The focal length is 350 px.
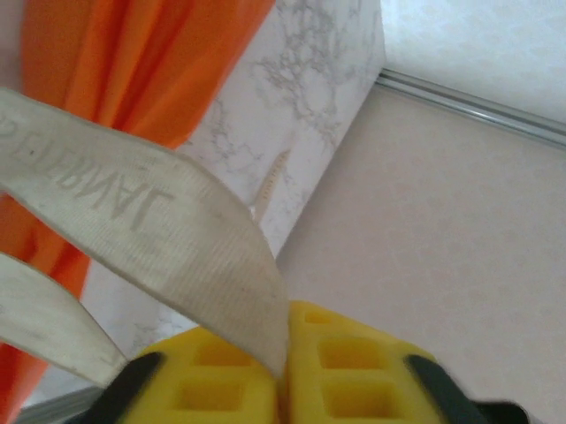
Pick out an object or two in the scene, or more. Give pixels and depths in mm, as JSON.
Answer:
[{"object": "cream ribbon", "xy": [151, 221], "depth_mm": 61}]

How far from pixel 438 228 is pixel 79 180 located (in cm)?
73.5

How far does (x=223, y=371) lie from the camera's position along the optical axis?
0.198 feet

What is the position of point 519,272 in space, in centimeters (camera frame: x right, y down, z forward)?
(44.5, 11.6, 64.1)

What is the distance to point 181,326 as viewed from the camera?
53.6 centimetres

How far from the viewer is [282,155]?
0.555 m

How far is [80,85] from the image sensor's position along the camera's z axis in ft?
0.608

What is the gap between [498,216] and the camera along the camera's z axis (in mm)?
672

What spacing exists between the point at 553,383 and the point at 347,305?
372 mm

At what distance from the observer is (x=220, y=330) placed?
60 millimetres

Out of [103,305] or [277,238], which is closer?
[103,305]

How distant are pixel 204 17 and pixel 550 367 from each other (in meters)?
0.757

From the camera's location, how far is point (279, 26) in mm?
401

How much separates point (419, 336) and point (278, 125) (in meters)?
0.494

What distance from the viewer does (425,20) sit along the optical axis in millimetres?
581

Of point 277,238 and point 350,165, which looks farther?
point 350,165

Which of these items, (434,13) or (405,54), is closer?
(434,13)

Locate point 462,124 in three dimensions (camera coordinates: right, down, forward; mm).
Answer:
(384, -182, 729)
